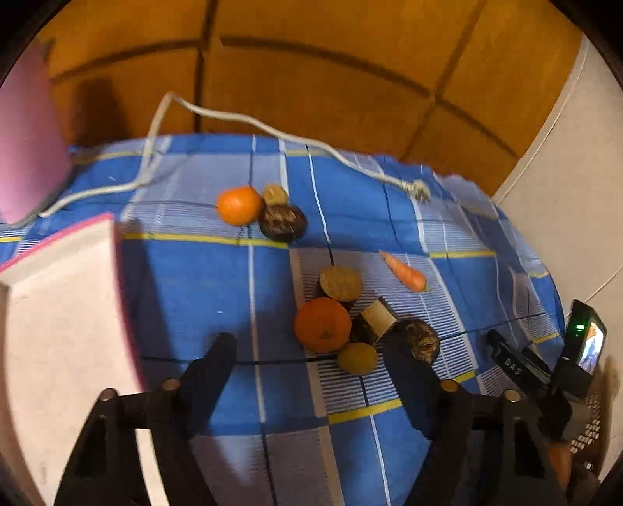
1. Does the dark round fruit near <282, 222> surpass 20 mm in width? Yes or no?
yes
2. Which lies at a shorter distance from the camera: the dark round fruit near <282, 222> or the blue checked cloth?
The blue checked cloth, I think.
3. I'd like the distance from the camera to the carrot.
The depth is 228 mm.
